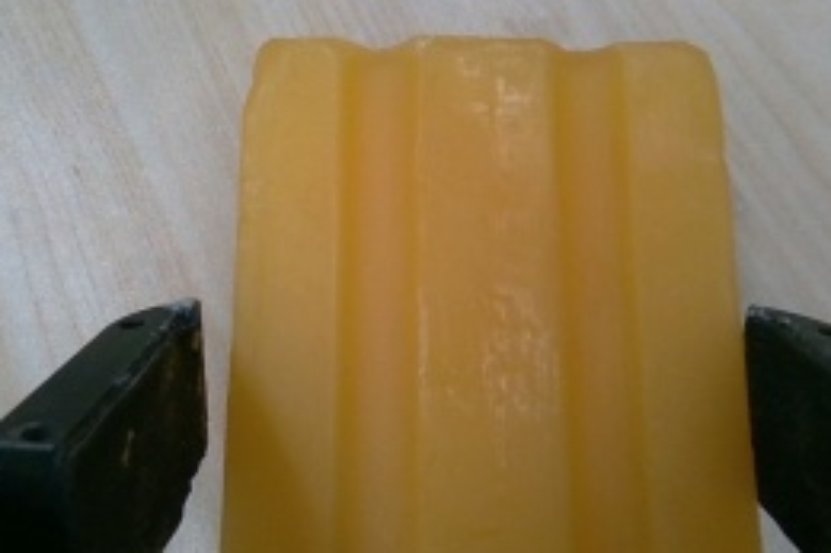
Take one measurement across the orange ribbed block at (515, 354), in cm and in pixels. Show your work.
Real size ≈ 6.0 cm
Opposite edges: (234, 354), (739, 354)
Size in the image = 739 - 234 = 505 px
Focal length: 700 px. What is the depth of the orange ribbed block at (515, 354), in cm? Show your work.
Depth = focal length · real size / size in the image = 700 · 6.0 / 505 = 8.3 cm
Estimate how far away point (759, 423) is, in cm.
8.4
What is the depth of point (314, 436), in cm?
9.4
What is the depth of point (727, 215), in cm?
8.6
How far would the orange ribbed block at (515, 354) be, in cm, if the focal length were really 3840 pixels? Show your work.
Depth = focal length · real size / size in the image = 3840 · 6.0 / 505 = 45.6 cm
